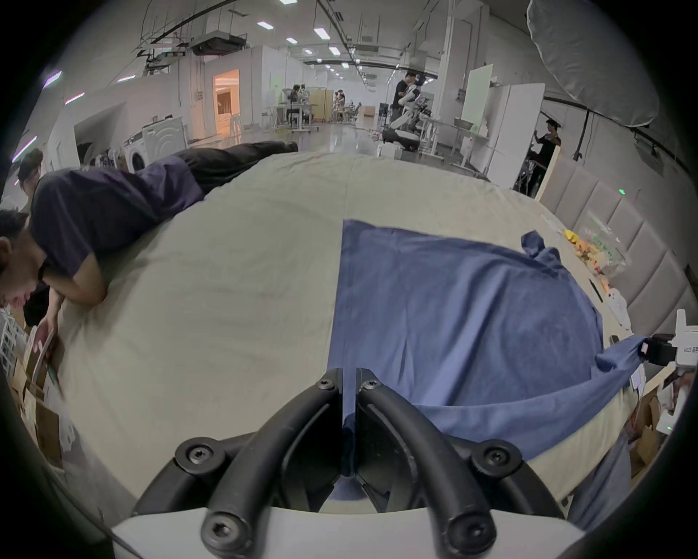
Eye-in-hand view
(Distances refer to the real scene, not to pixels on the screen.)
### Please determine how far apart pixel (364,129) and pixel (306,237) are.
approx. 239.4 inches

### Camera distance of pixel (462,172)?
approx. 111.2 inches

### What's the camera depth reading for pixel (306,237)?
approx. 14.0 inches

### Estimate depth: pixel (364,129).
approx. 188.7 inches

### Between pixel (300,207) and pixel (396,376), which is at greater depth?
pixel (300,207)

